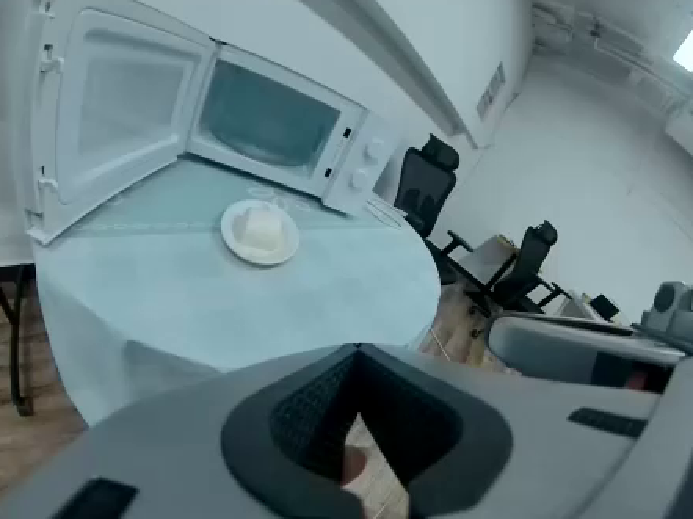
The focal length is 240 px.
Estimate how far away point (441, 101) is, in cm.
158.3
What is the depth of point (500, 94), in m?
1.971
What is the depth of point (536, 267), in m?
1.814
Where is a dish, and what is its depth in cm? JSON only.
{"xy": [261, 232], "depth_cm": 32.4}
